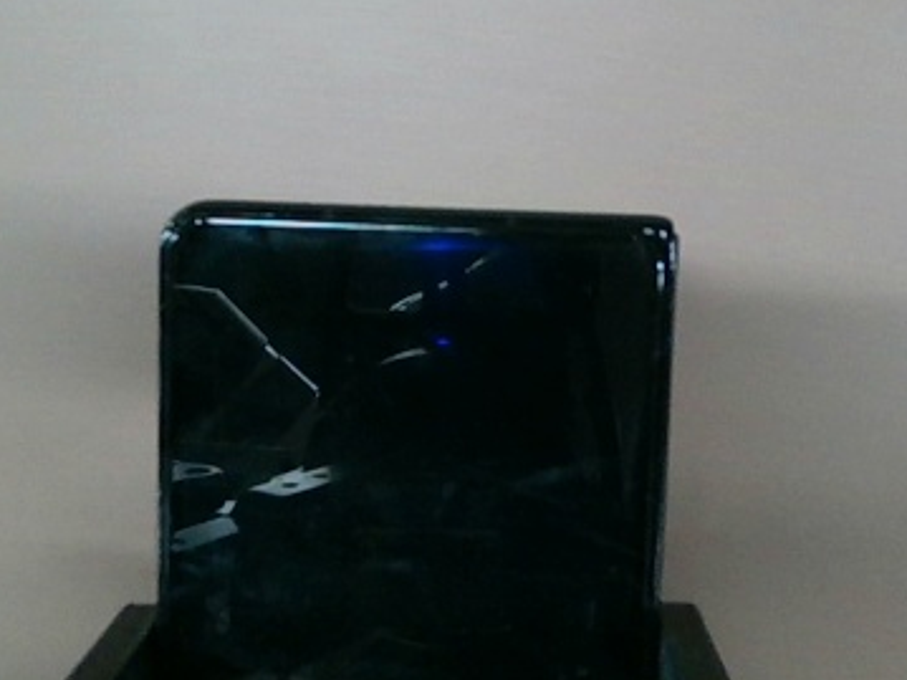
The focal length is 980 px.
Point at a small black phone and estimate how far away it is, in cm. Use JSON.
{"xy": [415, 400], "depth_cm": 14.1}
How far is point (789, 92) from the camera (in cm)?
20.1
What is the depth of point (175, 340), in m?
0.141
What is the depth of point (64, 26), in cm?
19.3
